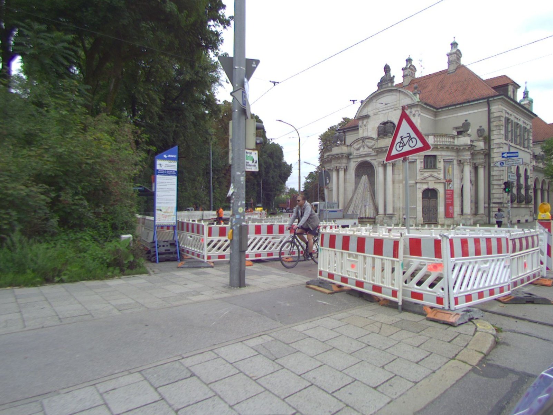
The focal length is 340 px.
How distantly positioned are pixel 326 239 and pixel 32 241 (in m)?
5.73

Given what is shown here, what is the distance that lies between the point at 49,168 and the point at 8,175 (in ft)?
3.13

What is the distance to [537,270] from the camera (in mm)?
6857

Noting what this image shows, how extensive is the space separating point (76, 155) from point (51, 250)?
2608 millimetres

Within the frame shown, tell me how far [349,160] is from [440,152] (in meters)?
9.18

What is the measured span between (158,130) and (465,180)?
2930 centimetres

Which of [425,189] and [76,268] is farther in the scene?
[425,189]

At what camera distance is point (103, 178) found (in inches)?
350

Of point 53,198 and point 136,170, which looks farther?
point 136,170

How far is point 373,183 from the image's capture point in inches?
1407

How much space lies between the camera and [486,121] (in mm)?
34498

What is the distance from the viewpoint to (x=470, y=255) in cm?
483

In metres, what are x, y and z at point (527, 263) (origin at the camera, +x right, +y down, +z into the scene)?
(4.77, 1.02, 6.50)

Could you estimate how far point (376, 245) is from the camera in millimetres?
5426

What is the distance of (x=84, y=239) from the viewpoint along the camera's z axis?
817 centimetres

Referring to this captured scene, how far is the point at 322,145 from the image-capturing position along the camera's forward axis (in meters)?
77.4

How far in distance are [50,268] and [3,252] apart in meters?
0.83

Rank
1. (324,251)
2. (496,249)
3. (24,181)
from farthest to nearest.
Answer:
(24,181), (324,251), (496,249)

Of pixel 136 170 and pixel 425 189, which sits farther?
pixel 425 189

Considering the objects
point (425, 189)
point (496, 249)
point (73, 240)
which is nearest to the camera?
point (496, 249)

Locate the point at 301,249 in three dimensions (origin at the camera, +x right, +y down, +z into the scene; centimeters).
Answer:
(67, 105, 897)

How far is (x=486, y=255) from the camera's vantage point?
5168 millimetres

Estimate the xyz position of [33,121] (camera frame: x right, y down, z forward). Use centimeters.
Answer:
(-666, -227, 941)
